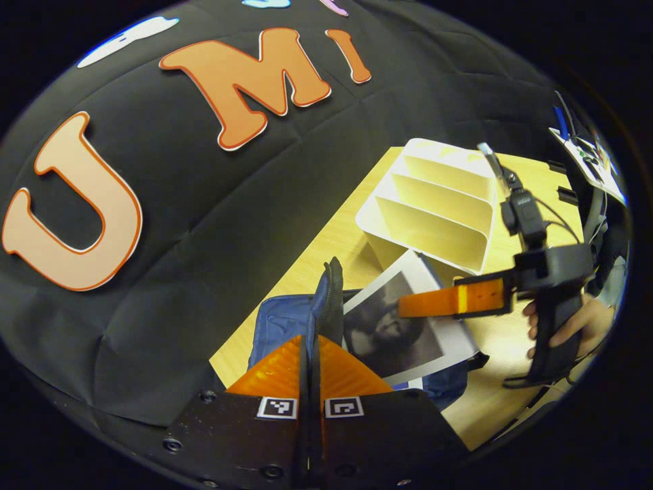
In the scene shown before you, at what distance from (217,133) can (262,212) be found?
228 mm

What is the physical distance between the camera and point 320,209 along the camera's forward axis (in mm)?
631

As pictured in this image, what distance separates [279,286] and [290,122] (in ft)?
1.619

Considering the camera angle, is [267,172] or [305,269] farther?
[305,269]

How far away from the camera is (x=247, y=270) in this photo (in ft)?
1.659

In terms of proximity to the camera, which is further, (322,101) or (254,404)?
(322,101)

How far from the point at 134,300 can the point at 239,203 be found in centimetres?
32.1

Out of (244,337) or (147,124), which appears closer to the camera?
(147,124)

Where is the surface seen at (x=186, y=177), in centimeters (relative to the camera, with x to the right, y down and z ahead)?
(-23.6, -13.5, 29.8)

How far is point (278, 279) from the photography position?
24.11 inches

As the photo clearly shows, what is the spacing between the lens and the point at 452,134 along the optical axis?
0.801 m

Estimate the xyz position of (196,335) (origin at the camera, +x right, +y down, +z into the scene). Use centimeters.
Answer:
(-32.9, 26.6, 44.1)

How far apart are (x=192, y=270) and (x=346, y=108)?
0.646 m

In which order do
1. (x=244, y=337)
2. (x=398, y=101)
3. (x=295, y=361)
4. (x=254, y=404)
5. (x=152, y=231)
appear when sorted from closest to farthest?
(x=254, y=404) < (x=295, y=361) < (x=152, y=231) < (x=244, y=337) < (x=398, y=101)

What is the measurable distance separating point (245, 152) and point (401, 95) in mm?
833

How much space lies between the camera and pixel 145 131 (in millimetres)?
202

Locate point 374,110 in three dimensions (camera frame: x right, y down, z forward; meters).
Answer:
(0.193, -0.557, 0.643)

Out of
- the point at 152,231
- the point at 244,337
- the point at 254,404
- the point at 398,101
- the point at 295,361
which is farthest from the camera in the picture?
the point at 398,101

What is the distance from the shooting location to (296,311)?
39.1 centimetres

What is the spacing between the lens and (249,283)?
52.8 centimetres

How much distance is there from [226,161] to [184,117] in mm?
130

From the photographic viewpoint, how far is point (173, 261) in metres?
0.341

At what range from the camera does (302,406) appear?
2.47 inches
